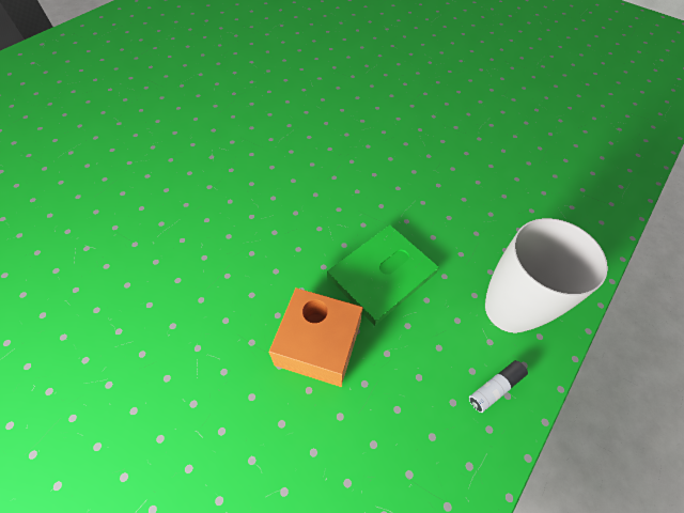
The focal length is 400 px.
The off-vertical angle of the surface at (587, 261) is 1°.
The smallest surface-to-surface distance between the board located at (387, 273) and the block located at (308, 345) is 11 millimeters.
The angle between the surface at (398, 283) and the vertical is 90°.
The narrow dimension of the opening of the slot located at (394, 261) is 18 millimeters.
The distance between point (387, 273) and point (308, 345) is 138 millimeters.
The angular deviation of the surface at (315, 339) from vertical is 90°.
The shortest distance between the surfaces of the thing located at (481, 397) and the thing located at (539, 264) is 32 millimeters.
